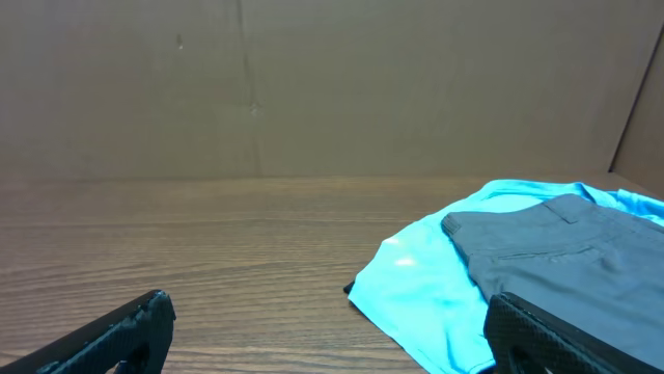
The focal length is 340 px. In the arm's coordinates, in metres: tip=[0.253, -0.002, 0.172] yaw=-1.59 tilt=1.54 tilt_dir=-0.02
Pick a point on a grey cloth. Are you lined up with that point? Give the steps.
Grey cloth: at (568, 252)
Spot straight below the gripper: below the image
Gap right in the image ≈ 0.265 m
Gap up in the image ≈ 0.233 m
Image right, in the arm's axes = (cos(yaw), sin(yaw)) = (cos(-1.59), sin(-1.59)) = (-0.019, -1.000)
Image up, in the arm's axes = (-sin(yaw), cos(yaw)) = (1.000, -0.019)
Move = gap right × image right + gap up × image up = 0.265 × (-0.019, -1.000) + 0.233 × (1.000, -0.019) = (0.228, -0.269) m
Goal = tip + move = (0.253, -0.002) + (0.228, -0.269) = (0.481, -0.271) m
Distance to move = √(0.228² + (-0.269)²) = 0.353 m
Lined up (within 0.02 m)? 0.353 ≥ 0.02, so no
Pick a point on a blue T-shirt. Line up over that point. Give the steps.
Blue T-shirt: at (416, 294)
Spot straight below the gripper: below the image
Gap right in the image ≈ 0.085 m
Gap up in the image ≈ 0.187 m
Image right, in the arm's axes = (cos(yaw), sin(yaw)) = (cos(-1.59), sin(-1.59)) = (-0.019, -1.000)
Image up, in the arm's axes = (-sin(yaw), cos(yaw)) = (1.000, -0.019)
Move = gap right × image right + gap up × image up = 0.085 × (-0.019, -1.000) + 0.187 × (1.000, -0.019) = (0.185, -0.089) m
Goal = tip + move = (0.253, -0.002) + (0.185, -0.089) = (0.438, -0.091) m
Distance to move = √(0.185² + (-0.089)²) = 0.205 m
Lined up before the move (within 0.02 m)? 0.205 ≥ 0.02, so no
